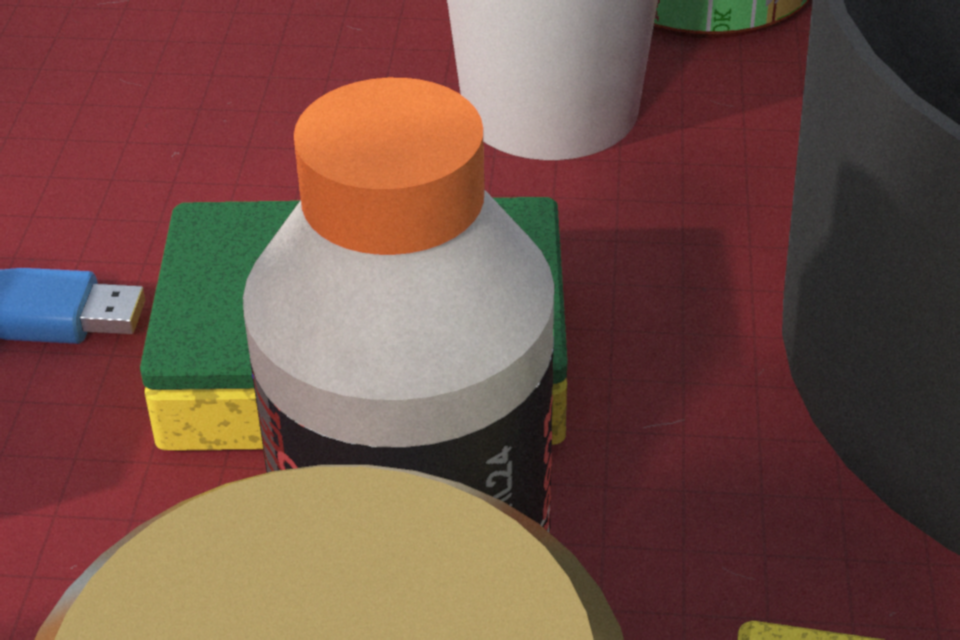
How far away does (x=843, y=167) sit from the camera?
32.8 centimetres

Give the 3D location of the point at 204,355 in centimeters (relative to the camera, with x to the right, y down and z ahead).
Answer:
(-5.7, 0.7, 35.6)

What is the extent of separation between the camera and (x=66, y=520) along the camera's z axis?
1.170 feet

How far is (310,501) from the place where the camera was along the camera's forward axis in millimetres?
196

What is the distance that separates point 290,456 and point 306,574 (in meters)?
0.107

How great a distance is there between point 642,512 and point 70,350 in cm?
13.8

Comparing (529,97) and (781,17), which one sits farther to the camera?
(781,17)

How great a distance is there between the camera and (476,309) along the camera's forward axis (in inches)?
10.84

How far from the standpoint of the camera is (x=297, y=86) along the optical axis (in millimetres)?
473

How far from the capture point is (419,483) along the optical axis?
0.649 feet

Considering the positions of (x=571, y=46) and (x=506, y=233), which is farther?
(x=571, y=46)

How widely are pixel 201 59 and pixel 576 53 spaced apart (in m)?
0.121

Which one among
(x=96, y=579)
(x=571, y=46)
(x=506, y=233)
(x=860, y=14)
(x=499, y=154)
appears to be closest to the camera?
(x=96, y=579)

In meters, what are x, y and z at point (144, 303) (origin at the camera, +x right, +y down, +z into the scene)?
(-0.080, -0.004, 0.407)

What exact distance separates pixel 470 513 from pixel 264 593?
2.5cm

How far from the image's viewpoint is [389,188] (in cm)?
26.0

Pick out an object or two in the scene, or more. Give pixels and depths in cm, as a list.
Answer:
- bottle [403, 303]: 27.1 cm

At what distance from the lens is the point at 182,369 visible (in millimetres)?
354
